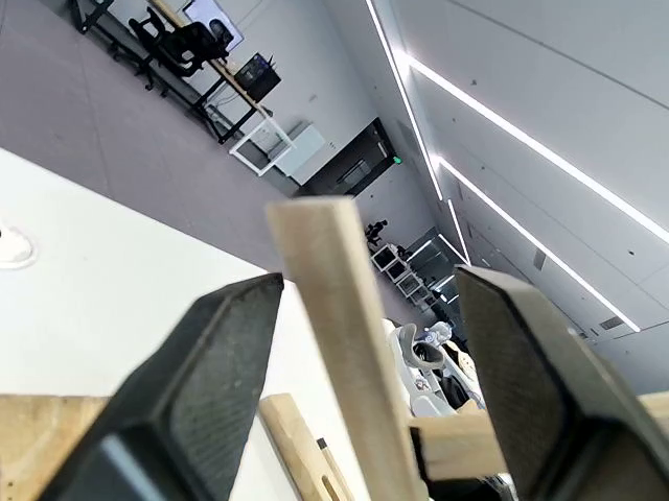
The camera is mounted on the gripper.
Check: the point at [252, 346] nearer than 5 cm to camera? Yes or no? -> No
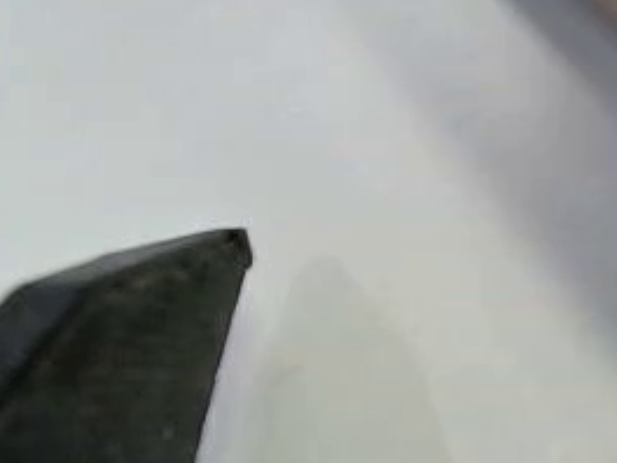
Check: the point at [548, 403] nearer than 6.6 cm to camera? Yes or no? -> No
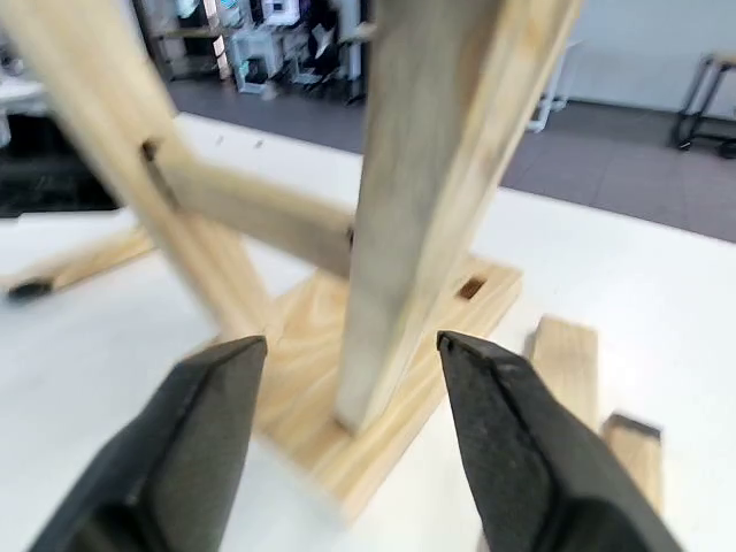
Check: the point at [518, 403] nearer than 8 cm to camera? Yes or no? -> Yes
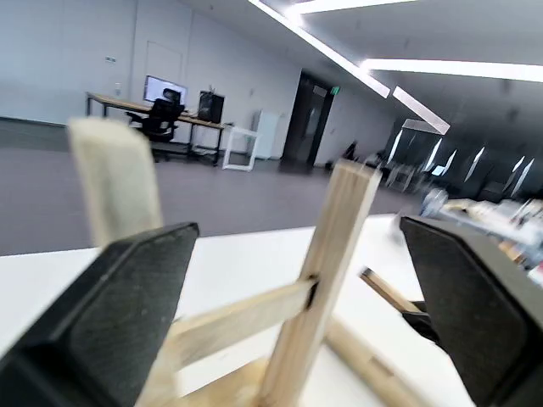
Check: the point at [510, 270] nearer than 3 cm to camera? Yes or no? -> No
